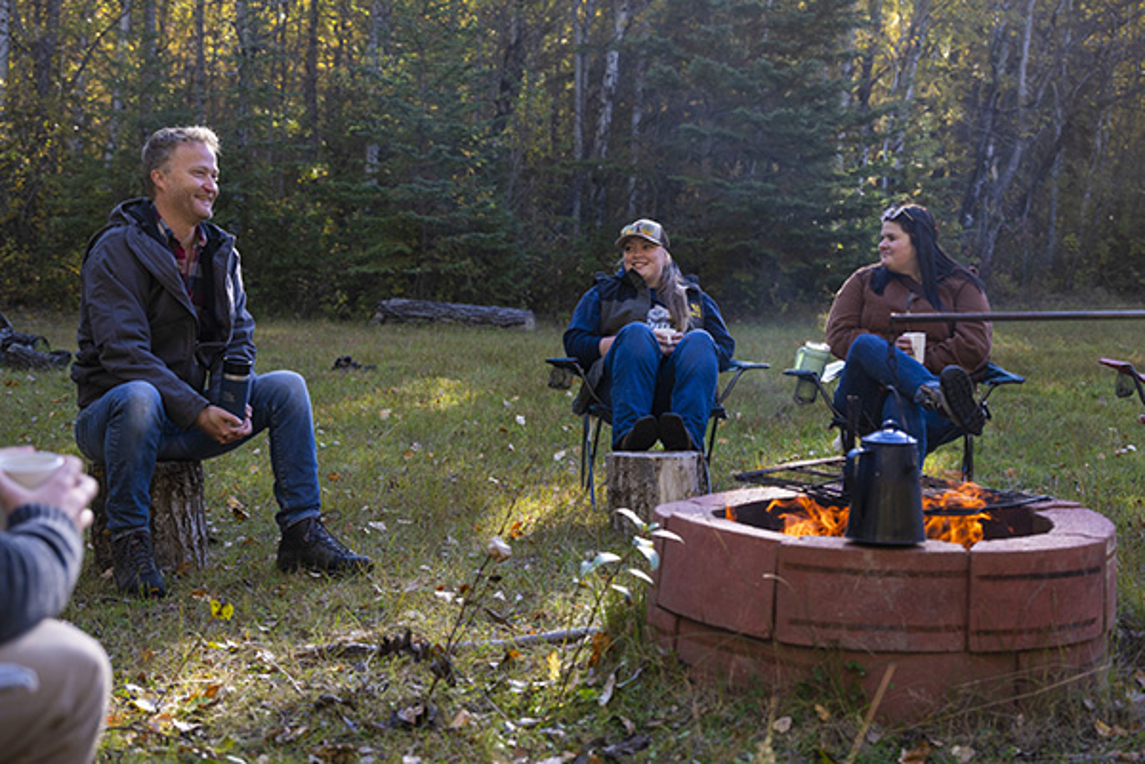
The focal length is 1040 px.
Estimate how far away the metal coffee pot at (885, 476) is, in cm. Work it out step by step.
Edge pixels: (887, 420), (886, 546)
True size ≈ 30.7 cm
Size in pixels = sqrt((887 - 886)^2 + (546 - 420)^2) = 126 px
Depth = focal length * true size / size in pixels = 1040 * 30.7 / 126 = 253.4 cm
